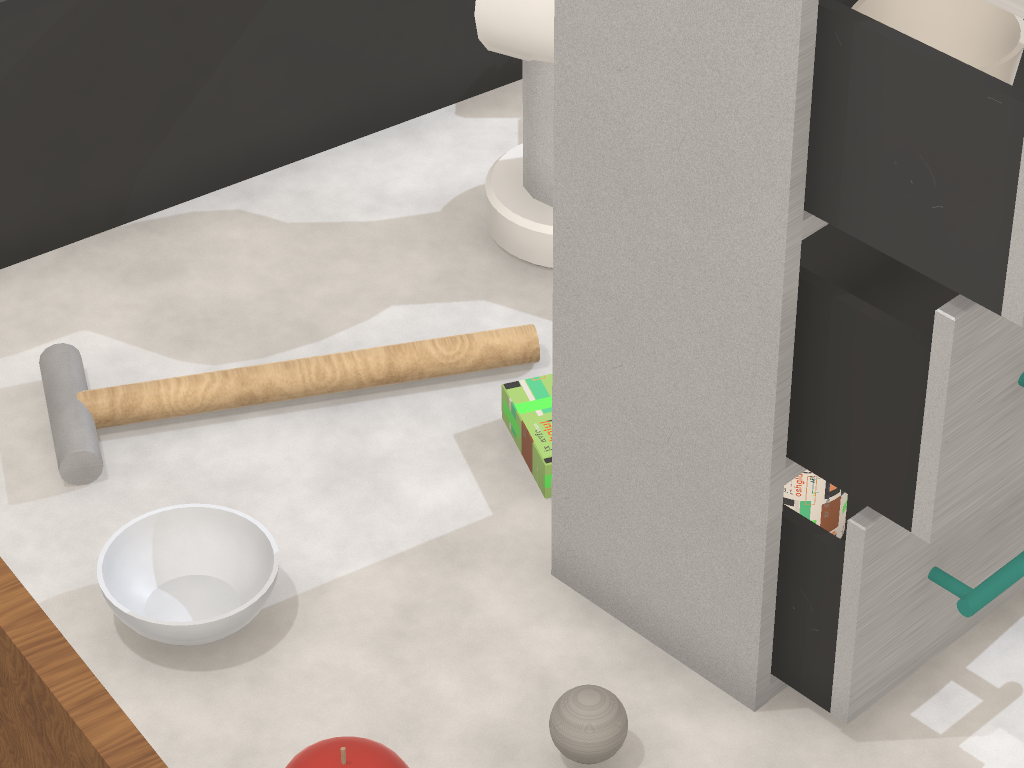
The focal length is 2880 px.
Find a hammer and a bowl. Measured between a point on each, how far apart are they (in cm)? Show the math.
Hammer: pixel (253, 385), depth ≈ 179.8 cm
Bowl: pixel (188, 572), depth ≈ 168.6 cm
Gap in the image plane ≈ 11.3 cm
Depth gap = 179.8 − 168.6 = 11.2 cm
Distance = √(gap in the image plane² + depth gap²) = √(11.3² + 11.2²) = 15.9 cm
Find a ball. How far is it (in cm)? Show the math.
Location: (588, 724)
Edge pixels: (549, 724), (627, 724)
Span in pixels = 627 − 549 = 78 px
Real span ≈ 4.2 cm
Depth = focal length × real span ÷ span in pixels = 2880 × 4.2 ÷ 78 = 155.1 cm
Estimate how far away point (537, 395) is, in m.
1.778
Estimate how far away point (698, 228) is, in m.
1.446
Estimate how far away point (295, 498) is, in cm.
174.5
